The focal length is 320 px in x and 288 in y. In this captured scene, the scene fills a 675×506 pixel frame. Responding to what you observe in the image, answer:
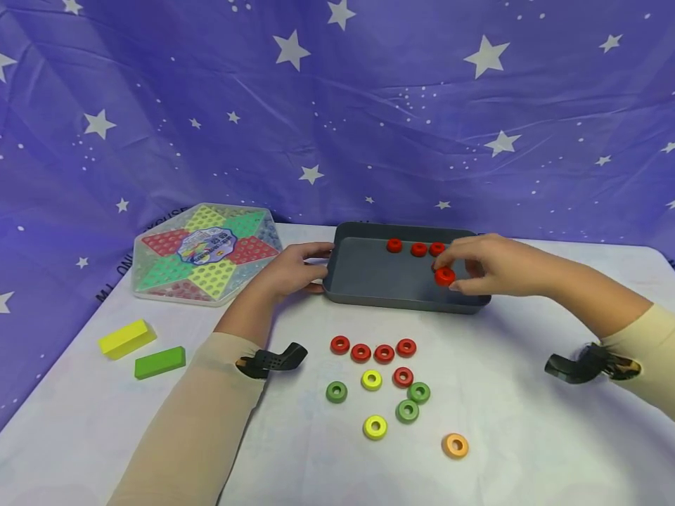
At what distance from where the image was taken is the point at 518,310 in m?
0.514

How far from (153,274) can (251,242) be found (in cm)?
17.3

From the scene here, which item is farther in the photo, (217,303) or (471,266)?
(217,303)

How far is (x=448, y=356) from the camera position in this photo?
18.02 inches

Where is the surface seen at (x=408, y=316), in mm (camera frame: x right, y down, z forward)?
(116, 115, 513)

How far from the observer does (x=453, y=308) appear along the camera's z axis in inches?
20.37

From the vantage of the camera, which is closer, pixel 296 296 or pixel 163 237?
pixel 296 296

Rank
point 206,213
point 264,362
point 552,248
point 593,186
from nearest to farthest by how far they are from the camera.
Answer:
1. point 264,362
2. point 593,186
3. point 552,248
4. point 206,213

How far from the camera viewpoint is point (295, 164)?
0.554 m

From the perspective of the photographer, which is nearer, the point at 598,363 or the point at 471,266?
the point at 598,363

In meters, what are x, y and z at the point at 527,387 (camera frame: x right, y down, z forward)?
(0.261, 0.205, 0.421)

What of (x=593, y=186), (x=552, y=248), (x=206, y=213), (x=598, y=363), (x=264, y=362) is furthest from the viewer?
(x=206, y=213)

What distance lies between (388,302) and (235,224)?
0.365m

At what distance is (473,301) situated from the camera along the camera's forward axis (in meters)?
0.517

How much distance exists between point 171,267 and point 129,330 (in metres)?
0.140

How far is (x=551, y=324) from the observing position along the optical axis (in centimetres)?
49.0

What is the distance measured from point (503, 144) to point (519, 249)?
201 millimetres

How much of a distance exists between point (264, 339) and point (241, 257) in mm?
220

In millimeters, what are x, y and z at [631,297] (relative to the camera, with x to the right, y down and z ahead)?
(294, 49, 298)

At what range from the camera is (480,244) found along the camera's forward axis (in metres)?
0.367

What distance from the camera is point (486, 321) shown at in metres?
0.504

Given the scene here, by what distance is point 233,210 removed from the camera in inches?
27.51

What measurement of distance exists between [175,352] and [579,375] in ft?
1.671
